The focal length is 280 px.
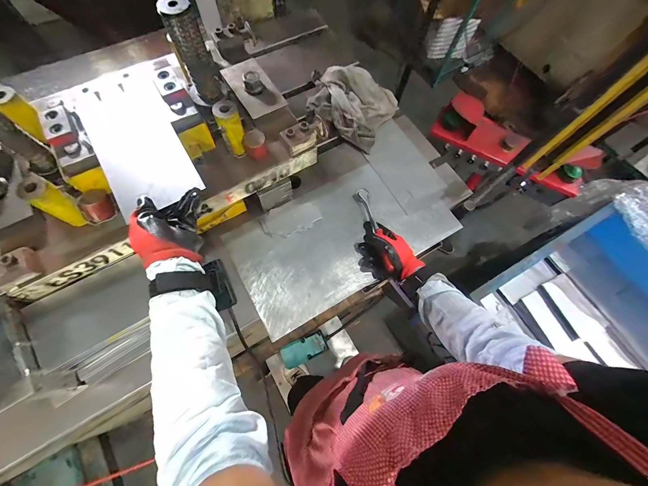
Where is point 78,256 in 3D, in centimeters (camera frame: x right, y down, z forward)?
(-41.0, 2.3, 47.0)

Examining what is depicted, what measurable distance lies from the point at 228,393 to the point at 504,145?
1251mm

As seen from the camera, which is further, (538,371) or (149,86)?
(149,86)

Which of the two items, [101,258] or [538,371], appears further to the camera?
[101,258]

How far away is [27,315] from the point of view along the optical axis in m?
0.47

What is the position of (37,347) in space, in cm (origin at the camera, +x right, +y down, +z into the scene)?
(-46.0, 16.8, 45.2)

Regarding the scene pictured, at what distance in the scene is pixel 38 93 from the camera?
3.404 ft

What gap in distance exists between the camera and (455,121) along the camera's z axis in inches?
41.19

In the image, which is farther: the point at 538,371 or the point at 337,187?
the point at 337,187

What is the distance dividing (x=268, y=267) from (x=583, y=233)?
1396 mm

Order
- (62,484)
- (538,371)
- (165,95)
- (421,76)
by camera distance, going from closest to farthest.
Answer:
(538,371)
(165,95)
(62,484)
(421,76)

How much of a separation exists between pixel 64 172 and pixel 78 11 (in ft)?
6.38

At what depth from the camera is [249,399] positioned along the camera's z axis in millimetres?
1260

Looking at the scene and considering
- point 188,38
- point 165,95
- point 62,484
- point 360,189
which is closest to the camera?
point 188,38

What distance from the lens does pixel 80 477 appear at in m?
1.13

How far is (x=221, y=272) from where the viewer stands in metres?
0.39

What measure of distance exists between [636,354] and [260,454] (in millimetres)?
1769

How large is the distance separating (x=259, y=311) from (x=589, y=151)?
1231mm

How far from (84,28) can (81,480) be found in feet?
7.65

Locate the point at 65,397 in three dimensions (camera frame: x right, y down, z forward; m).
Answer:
(-0.462, 0.276, 0.504)

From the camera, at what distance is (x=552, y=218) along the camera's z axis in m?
1.29

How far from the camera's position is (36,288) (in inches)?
18.55

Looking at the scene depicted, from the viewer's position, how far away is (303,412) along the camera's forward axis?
1.922 ft
